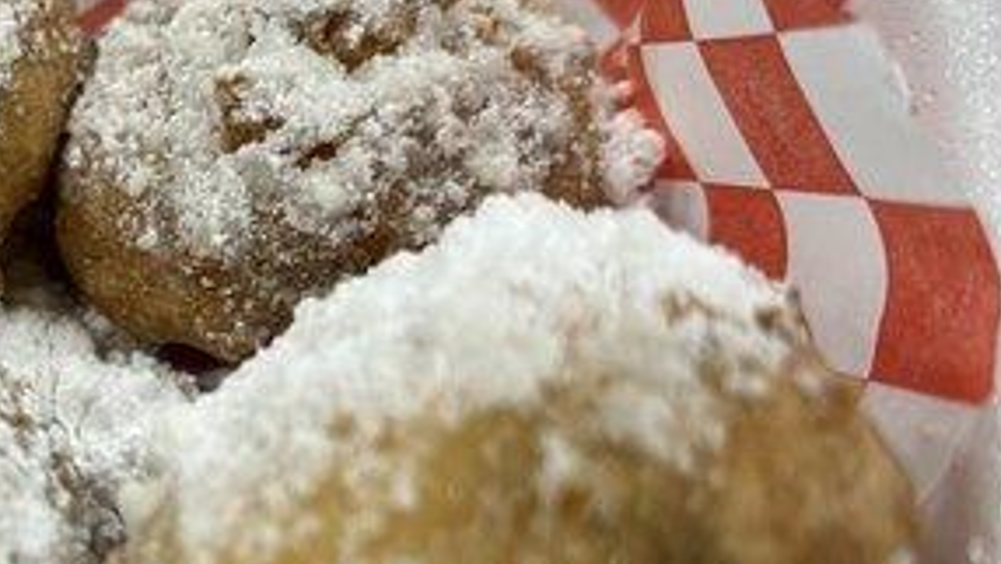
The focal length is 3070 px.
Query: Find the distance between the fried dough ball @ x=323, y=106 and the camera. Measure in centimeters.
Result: 29.8 centimetres
